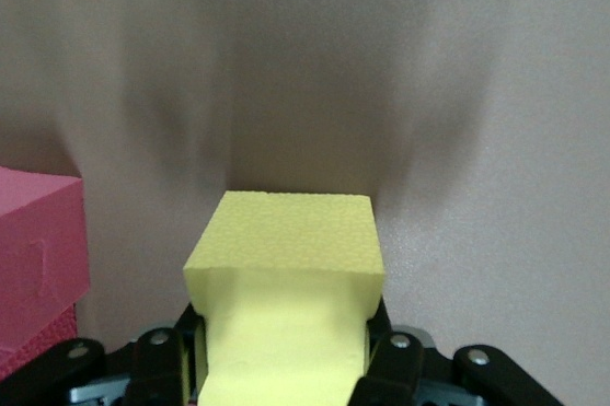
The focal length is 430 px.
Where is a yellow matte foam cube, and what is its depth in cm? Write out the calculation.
Position in the image: (284, 269)
Edge pixels: (193, 303), (377, 303)
Size in pixels = 377 − 193 = 184 px
Real size ≈ 5.5 cm
Depth = focal length × real size ÷ size in pixels = 430 × 5.5 ÷ 184 = 12.9 cm
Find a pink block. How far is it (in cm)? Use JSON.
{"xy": [25, 251], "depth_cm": 16.6}
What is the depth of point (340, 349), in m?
0.129
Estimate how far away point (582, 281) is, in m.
0.175
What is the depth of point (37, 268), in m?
0.174
